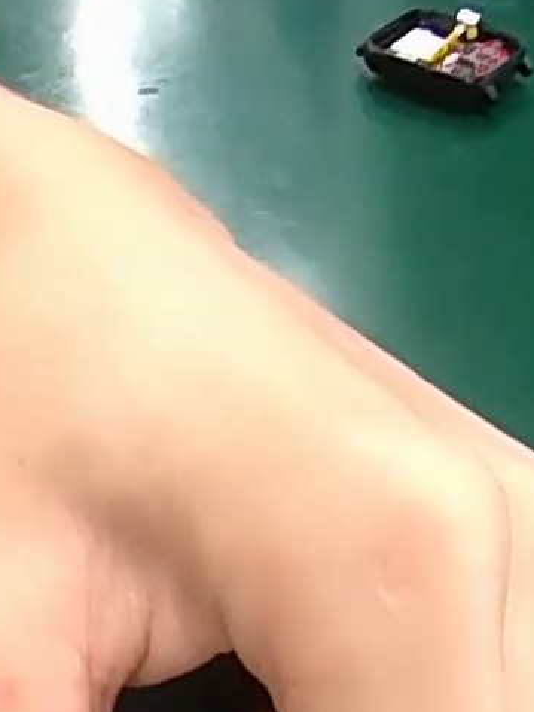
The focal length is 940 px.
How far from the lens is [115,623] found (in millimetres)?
105

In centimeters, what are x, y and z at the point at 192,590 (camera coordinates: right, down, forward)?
(-0.8, 2.5, 9.6)

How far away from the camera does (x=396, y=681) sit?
8.0 cm

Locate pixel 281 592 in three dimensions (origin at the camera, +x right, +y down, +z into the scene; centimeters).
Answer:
(0.1, 2.3, 8.7)

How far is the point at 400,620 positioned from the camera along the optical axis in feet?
0.268

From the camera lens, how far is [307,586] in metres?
0.085

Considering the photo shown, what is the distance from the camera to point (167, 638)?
10.4 centimetres

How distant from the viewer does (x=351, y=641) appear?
3.23 inches

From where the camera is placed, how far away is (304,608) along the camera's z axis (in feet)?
0.278

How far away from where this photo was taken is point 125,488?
0.104 metres

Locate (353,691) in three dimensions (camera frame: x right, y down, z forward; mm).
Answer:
(8, 30, 81)

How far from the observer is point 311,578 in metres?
0.085
